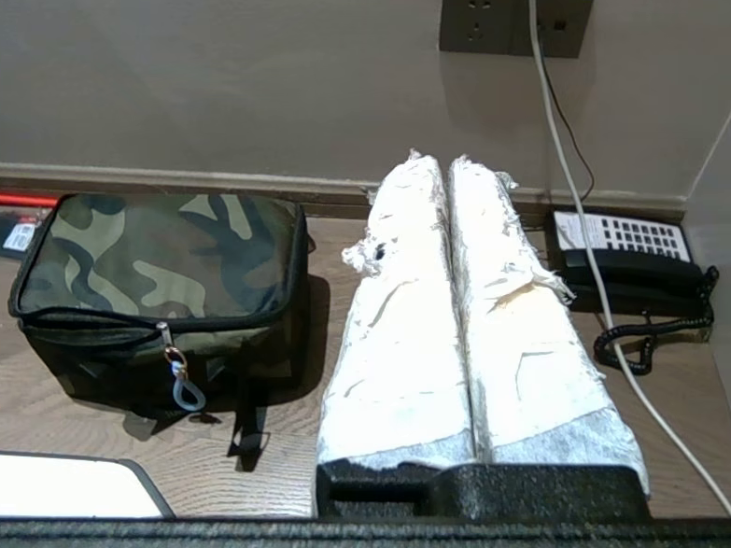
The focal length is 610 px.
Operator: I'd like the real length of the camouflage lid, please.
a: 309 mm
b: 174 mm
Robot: a
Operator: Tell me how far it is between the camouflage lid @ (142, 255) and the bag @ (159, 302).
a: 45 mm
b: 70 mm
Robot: b
